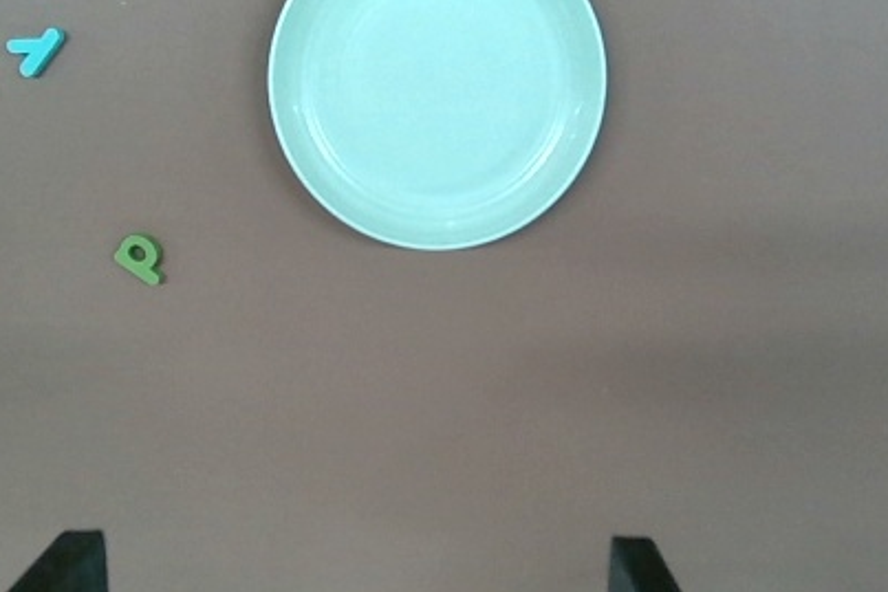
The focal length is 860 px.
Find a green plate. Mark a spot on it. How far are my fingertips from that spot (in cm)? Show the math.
Where the fingertips would meet: pixel (365, 555), depth ≈ 16.4 cm
Green plate: pixel (435, 75), depth ≈ 52.0 cm
Forward = object depth - fingertip depth = 52.0 - 16.4 = 35.6 cm
Right of the fingertips ≈ 1.9 cm
Down from the fingertips ≈ -16.3 cm
Straight-line distance = sqrt(forward^2 + right^2 + down^2) = sqrt(35.6^2 + 1.9^2 + (-16.3)^2) = 39.2 cm
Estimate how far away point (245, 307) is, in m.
0.56
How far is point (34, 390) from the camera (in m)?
0.57
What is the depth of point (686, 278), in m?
0.56
